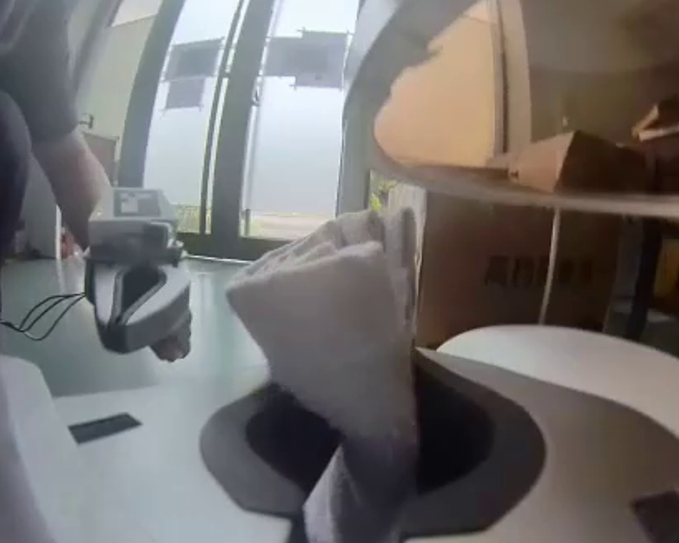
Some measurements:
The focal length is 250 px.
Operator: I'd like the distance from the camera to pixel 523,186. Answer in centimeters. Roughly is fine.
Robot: Around 51 cm.
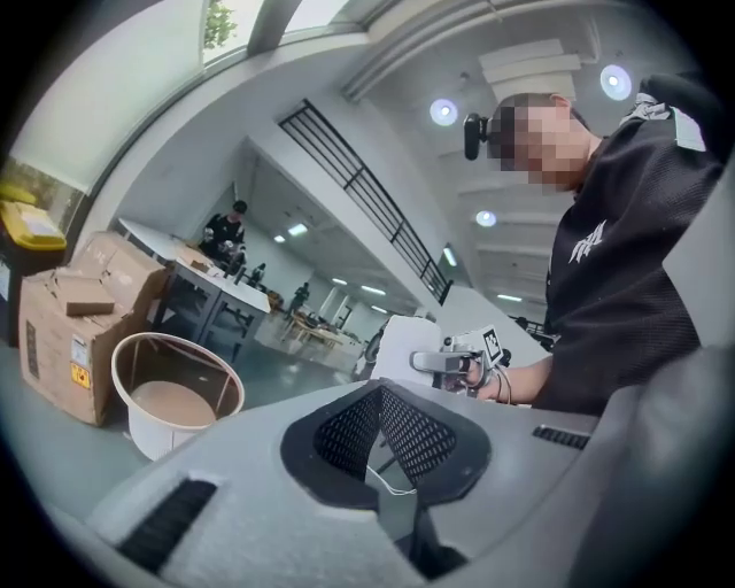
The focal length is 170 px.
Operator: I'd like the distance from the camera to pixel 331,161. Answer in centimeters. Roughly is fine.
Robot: Around 267 cm.
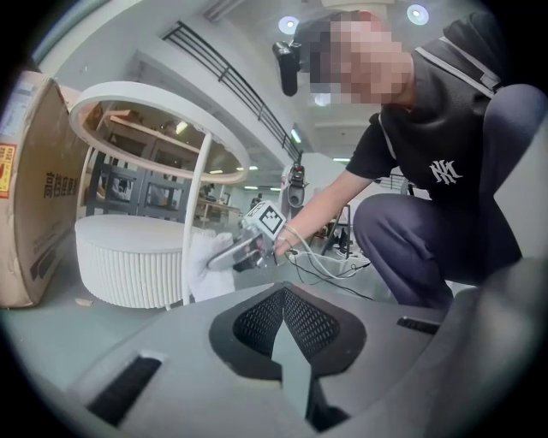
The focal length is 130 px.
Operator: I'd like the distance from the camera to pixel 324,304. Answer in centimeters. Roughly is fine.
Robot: Around 7 cm.
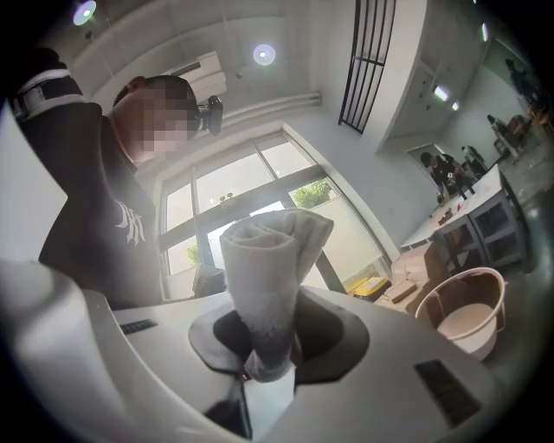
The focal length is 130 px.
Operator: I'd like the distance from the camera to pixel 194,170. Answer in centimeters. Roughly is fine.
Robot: Around 294 cm.
